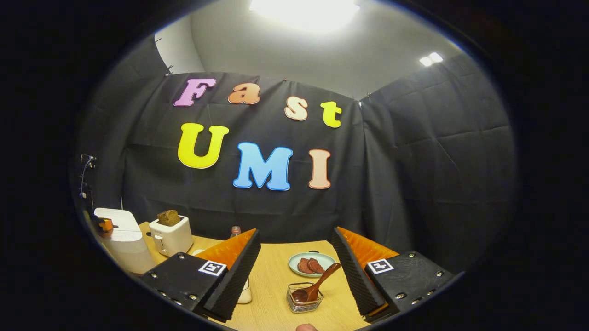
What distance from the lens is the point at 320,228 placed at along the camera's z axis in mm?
939

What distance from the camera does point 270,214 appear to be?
2.824 feet

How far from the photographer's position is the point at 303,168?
97.3cm

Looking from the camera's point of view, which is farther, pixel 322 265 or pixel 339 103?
pixel 339 103

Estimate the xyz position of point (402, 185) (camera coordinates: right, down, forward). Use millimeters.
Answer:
(677, 127, 754)

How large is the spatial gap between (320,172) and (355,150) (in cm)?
37.1

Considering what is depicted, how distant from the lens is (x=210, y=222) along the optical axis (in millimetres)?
731

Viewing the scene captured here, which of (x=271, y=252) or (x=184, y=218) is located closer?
(x=184, y=218)

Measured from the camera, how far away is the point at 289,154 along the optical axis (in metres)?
0.960

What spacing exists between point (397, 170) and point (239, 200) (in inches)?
40.35

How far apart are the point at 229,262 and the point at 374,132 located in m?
1.259

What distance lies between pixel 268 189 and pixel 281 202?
12.5 centimetres

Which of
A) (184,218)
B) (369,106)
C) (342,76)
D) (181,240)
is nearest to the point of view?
(181,240)

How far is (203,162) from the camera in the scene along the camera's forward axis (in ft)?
2.511

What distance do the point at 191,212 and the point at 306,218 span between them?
2.449ft

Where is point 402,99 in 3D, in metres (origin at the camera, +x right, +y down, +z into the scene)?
(0.824, -0.601, 0.788)

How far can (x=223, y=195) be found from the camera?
0.791 meters

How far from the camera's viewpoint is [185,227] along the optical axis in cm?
46.2

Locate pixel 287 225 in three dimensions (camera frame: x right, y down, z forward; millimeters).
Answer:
(-51, 414, 879)

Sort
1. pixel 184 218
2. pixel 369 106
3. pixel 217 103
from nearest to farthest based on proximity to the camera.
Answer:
1. pixel 184 218
2. pixel 217 103
3. pixel 369 106

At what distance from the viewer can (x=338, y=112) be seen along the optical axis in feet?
3.808

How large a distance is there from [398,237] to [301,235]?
0.640 m

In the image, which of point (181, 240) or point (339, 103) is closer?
point (181, 240)
